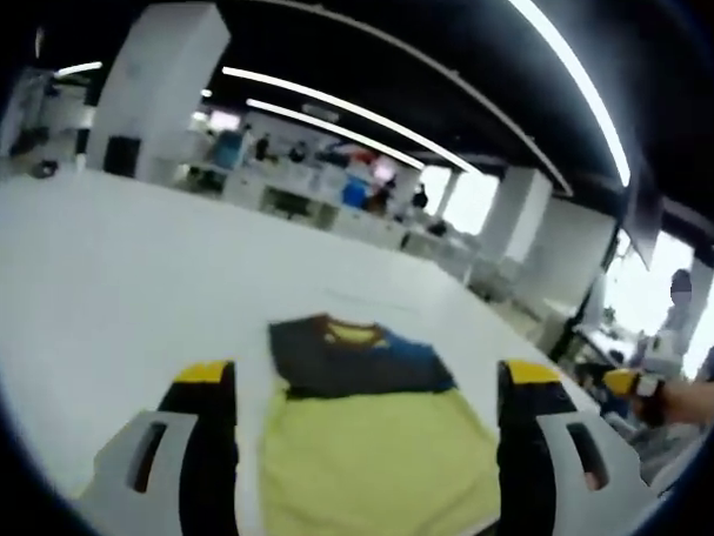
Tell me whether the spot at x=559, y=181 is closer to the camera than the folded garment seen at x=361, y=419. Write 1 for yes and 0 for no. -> 0
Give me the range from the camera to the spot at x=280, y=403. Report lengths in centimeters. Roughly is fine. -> It's 26 cm away.
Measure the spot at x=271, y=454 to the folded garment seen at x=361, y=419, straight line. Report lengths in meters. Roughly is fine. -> They're about 0.14 m apart.
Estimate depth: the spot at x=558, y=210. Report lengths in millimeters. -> Around 3971 mm.
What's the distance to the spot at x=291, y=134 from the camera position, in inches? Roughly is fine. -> About 253 in from the camera.
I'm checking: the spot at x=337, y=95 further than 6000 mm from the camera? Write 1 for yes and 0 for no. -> 0
